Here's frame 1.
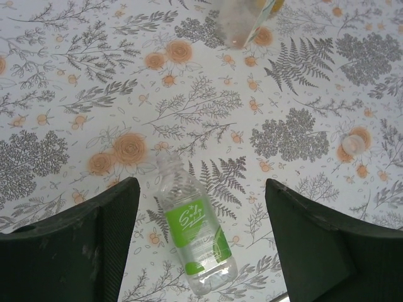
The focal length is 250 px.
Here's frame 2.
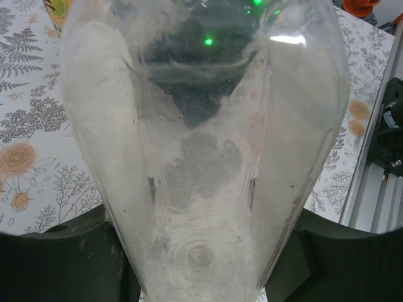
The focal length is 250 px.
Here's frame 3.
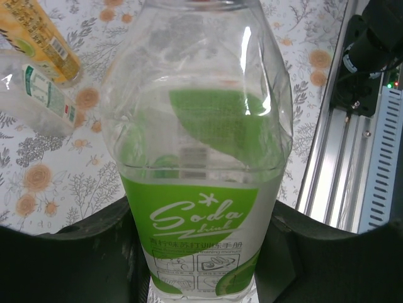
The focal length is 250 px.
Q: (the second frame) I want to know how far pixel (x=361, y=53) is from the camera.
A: About 0.480 m.
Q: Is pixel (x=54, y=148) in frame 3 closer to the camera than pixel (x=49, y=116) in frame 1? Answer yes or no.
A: No.
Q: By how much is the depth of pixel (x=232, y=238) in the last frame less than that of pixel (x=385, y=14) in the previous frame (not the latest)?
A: 0.480 m.
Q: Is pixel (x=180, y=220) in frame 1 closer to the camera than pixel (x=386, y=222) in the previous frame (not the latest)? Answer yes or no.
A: Yes.
